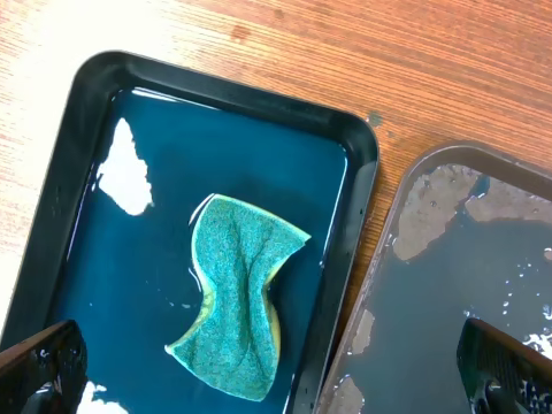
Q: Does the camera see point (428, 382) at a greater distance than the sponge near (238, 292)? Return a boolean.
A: True
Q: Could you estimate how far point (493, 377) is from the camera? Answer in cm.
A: 8.0
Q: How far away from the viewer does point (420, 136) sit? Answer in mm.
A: 269
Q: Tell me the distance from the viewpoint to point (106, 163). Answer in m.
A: 0.254
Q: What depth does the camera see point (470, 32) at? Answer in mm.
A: 274
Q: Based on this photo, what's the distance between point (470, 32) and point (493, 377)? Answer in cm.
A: 27.2
